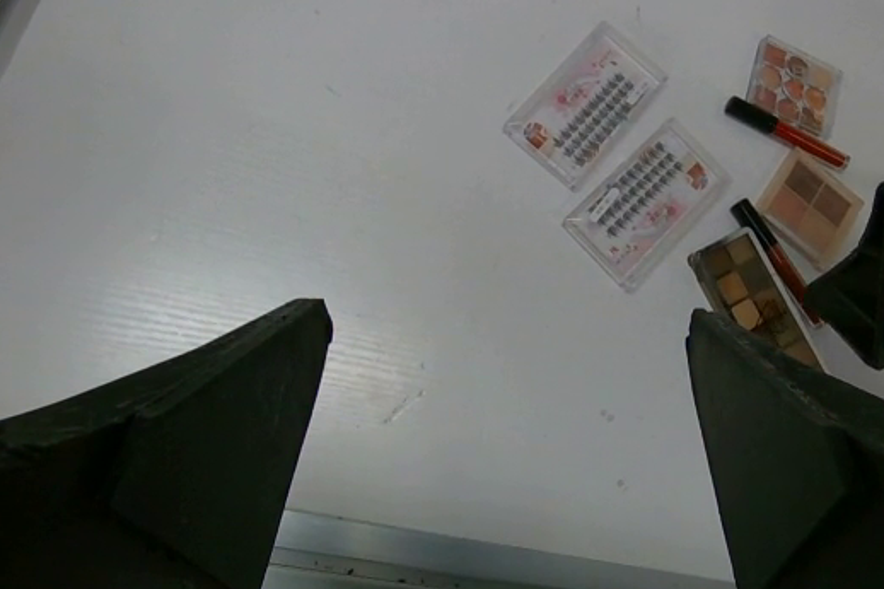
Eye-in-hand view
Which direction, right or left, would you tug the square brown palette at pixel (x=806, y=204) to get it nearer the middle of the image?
left
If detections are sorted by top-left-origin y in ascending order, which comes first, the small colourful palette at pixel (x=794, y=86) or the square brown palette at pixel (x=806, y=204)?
the small colourful palette
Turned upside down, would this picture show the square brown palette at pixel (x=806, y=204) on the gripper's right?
no
